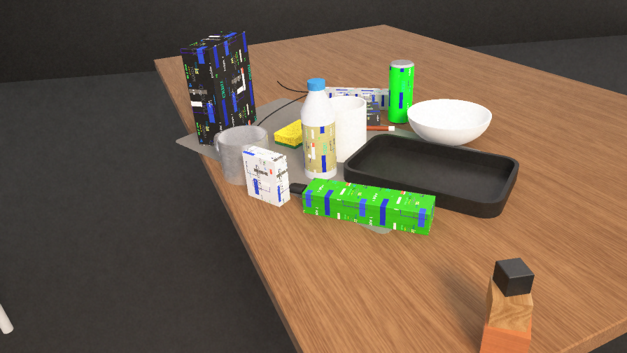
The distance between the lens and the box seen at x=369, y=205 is 65.7 centimeters.
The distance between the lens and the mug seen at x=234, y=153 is 76.9 centimeters.
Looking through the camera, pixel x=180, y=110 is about 116.2 centimeters away.
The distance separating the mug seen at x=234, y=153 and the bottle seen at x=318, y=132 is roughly 15.0 centimeters.
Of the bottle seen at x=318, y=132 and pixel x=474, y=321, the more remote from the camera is the bottle seen at x=318, y=132.
